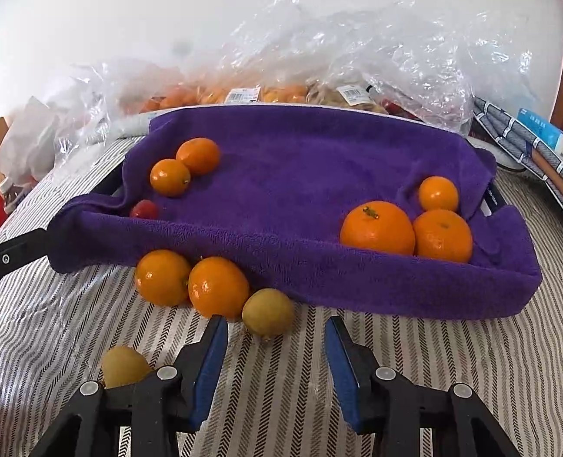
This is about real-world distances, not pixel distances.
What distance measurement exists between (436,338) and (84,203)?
0.248 m

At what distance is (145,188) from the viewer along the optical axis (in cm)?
21.6

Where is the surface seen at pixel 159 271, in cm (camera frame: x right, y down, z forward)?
(-6.4, 2.2, 13.0)

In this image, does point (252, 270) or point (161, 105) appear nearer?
point (252, 270)

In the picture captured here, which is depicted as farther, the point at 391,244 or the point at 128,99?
the point at 128,99

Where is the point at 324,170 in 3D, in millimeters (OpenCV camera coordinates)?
(38, -52, 232)

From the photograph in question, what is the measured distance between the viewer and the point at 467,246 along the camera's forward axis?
0.127 m

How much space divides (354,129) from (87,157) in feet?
1.152

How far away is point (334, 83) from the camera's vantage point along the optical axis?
32.3 centimetres

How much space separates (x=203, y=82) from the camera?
0.395 m

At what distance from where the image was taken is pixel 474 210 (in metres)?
0.179

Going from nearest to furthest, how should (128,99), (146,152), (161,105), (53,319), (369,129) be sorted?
1. (53,319)
2. (146,152)
3. (369,129)
4. (128,99)
5. (161,105)

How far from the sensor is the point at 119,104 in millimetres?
306

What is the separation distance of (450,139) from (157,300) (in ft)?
1.010

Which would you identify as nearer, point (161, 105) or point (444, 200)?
point (444, 200)

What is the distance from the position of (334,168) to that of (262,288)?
0.139m

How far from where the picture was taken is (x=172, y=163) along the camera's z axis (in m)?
0.204

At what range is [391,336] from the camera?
0.413 ft

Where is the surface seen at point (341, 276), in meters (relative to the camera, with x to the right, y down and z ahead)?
(0.029, 0.023, 0.125)

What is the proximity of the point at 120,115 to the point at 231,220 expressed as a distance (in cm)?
28.4

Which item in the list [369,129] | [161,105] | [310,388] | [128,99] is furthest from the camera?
[161,105]

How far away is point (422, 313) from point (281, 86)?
342 mm

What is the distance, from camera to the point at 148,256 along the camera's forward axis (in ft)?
0.448
